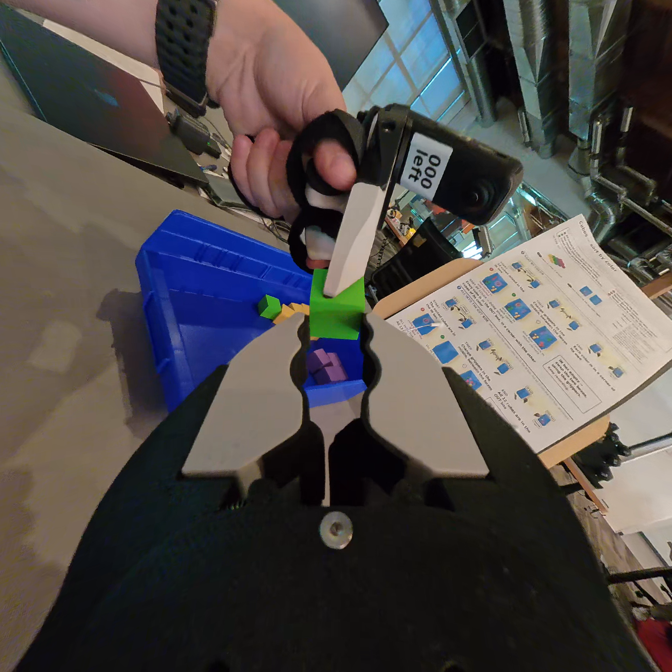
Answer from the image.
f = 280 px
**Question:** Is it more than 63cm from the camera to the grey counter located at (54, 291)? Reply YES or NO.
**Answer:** NO

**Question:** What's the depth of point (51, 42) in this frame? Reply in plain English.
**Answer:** It's roughly 51.7cm from the lens.

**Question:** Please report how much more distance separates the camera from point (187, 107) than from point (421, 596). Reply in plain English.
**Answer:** Around 65.8cm deeper.

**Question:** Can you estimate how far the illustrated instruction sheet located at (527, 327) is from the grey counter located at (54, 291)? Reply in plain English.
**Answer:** 60.3cm or so.

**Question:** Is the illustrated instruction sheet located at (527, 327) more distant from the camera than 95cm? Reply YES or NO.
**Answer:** NO

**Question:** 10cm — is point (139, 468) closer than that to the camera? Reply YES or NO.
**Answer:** YES

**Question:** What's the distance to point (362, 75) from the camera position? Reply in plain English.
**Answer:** 449.8cm, roughly.

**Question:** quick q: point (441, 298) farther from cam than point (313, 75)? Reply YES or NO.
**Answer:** YES

